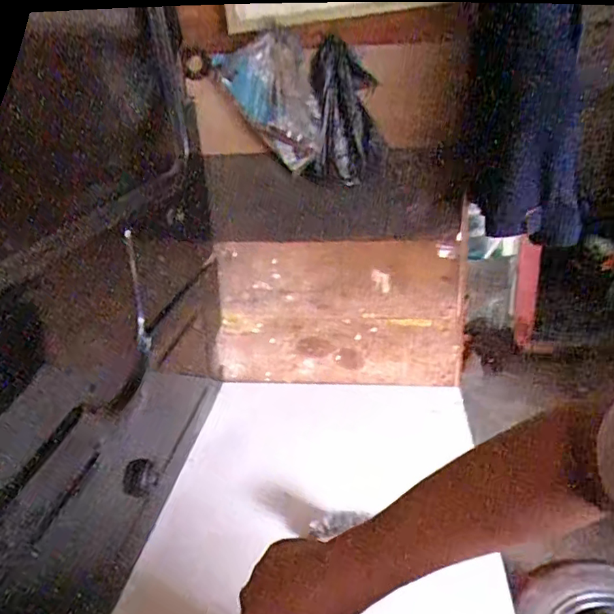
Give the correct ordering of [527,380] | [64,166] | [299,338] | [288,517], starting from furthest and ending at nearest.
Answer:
[527,380], [299,338], [64,166], [288,517]

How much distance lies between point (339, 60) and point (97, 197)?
1.834 feet

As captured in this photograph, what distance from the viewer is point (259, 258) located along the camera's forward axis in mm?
1160

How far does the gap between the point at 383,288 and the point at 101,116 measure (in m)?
0.65

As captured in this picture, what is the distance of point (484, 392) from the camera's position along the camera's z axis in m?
2.31

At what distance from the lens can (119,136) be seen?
3.494 ft

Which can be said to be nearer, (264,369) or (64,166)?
(64,166)

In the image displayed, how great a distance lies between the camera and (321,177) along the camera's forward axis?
3.503ft

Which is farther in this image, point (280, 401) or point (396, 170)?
point (280, 401)

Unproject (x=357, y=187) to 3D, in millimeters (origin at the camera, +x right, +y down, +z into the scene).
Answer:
(102, -240, 1089)

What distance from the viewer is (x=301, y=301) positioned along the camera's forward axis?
119.6cm

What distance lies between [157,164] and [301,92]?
32.6cm

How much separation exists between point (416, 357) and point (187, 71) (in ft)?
2.46

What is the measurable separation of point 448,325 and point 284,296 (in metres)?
0.36

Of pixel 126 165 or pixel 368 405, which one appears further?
pixel 368 405

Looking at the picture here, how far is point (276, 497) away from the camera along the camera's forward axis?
93.7 cm

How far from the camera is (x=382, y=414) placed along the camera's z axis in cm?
126.2

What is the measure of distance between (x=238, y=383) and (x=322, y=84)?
0.68m

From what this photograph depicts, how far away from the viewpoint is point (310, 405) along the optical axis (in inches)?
50.52

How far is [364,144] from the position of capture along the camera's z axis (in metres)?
1.09

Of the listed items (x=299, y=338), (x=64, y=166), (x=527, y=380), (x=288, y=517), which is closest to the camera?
(x=288, y=517)

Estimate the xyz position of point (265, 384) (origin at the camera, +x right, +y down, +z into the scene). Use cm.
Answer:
(-9.9, 18.3, 128.1)

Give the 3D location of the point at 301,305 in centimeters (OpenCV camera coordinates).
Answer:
(-1.1, -0.2, 120.0)
